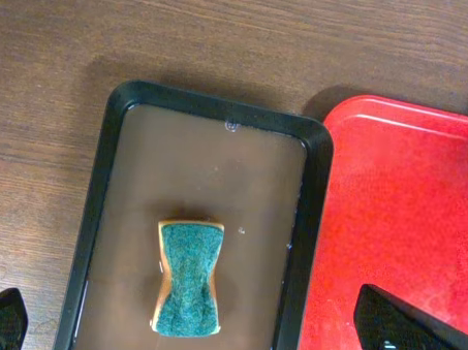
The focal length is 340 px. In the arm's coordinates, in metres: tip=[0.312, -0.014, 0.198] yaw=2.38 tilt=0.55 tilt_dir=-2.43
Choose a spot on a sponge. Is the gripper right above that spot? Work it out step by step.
Sponge: pixel (191, 278)
Where the gripper would land: (177, 247)
Gap right in the image ≈ 0.012 m
Gap up in the image ≈ -0.024 m
Image right, in the arm's axes = (cos(yaw), sin(yaw)) = (cos(2.38), sin(2.38)) = (-0.724, 0.690)
Image up, in the arm's axes = (-sin(yaw), cos(yaw)) = (-0.690, -0.724)
Move = gap right × image right + gap up × image up = 0.012 × (-0.724, 0.690) + (-0.024) × (-0.690, -0.724) = (0.008, 0.026) m
Goal = tip + move = (0.312, -0.014) + (0.008, 0.026) = (0.320, 0.012) m
Distance to move = √(0.008² + 0.026²) = 0.027 m
Lined up (within 0.02 m)? 0.027 ≥ 0.02, so no
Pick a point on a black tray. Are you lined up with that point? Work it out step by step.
Black tray: pixel (91, 207)
Where the gripper would land: (177, 247)
Gap right in the image ≈ -0.070 m
Gap up in the image ≈ 0.031 m
Image right, in the arm's axes = (cos(yaw), sin(yaw)) = (cos(2.38), sin(2.38)) = (-0.724, 0.690)
Image up, in the arm's axes = (-sin(yaw), cos(yaw)) = (-0.690, -0.724)
Move = gap right × image right + gap up × image up = -0.070 × (-0.724, 0.690) + 0.031 × (-0.690, -0.724) = (0.029, -0.071) m
Goal = tip + move = (0.312, -0.014) + (0.029, -0.071) = (0.341, -0.085) m
Distance to move = √(0.029² + (-0.071)²) = 0.077 m
Lined up (within 0.02 m)? 0.077 ≥ 0.02, so no
